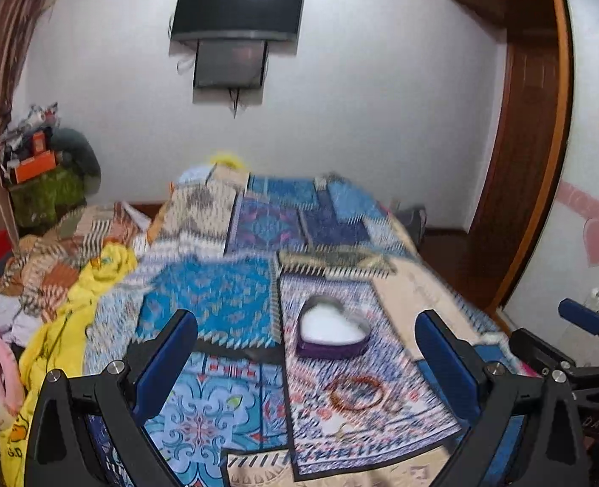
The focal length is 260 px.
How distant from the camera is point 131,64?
1042mm

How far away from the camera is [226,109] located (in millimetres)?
1328

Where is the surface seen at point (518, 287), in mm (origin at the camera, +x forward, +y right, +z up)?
(965, 1106, -234)

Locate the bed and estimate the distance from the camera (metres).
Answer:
[229, 304], 0.378 metres

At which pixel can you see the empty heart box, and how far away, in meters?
[332,331], 0.321 meters

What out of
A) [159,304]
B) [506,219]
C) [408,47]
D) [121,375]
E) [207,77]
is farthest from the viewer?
[506,219]

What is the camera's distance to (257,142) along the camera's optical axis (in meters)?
1.463

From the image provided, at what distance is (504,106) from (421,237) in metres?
1.371

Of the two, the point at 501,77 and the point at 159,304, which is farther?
the point at 501,77

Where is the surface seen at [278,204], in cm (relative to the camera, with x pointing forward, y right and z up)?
(82.2, -6.8, 12.3)

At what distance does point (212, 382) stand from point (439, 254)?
80.41 inches

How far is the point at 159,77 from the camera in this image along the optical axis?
113.7cm

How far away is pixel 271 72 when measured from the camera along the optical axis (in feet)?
4.142

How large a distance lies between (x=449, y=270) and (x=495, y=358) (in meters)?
1.631

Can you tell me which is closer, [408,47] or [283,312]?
[283,312]

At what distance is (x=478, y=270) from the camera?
166.8 centimetres

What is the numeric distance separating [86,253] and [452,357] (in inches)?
41.12

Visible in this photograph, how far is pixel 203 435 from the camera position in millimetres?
194

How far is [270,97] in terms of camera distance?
4.392 ft
